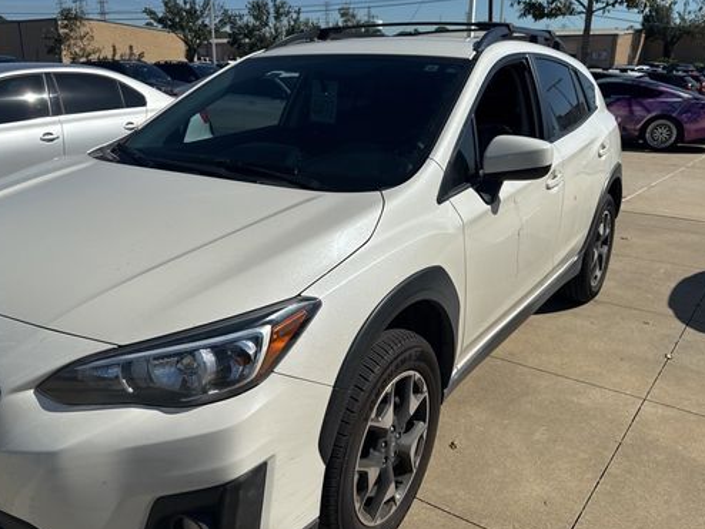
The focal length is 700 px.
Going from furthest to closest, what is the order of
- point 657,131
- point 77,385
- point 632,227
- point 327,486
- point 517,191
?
1. point 657,131
2. point 632,227
3. point 517,191
4. point 327,486
5. point 77,385

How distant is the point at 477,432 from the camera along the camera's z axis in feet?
10.9

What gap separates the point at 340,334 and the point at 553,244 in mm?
2120

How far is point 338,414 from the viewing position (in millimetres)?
1983

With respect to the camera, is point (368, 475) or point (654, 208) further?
point (654, 208)

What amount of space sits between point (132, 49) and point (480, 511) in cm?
6181

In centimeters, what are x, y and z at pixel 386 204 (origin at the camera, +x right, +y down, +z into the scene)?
(11, -20, 237)

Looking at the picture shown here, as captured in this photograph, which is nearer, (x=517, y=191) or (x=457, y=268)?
(x=457, y=268)

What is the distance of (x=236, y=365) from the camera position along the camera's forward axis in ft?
5.76

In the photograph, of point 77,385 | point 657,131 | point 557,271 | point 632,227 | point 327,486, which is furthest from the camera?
point 657,131

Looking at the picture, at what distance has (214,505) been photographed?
170cm

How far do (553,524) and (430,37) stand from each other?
7.53 ft

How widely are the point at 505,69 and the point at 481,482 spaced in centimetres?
190

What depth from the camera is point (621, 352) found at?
4.26 m

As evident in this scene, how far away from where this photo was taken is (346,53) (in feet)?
11.0

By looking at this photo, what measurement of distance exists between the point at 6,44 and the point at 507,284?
62533 millimetres

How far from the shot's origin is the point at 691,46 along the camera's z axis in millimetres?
68602

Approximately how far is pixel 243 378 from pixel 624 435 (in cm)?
228

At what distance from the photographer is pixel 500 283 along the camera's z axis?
3.12m

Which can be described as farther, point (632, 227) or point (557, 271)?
point (632, 227)

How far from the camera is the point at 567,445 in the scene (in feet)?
10.6

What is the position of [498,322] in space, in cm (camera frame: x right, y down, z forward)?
(67, 27, 326)

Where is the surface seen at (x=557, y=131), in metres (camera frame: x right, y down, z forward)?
(1.12, -0.73, 3.89)
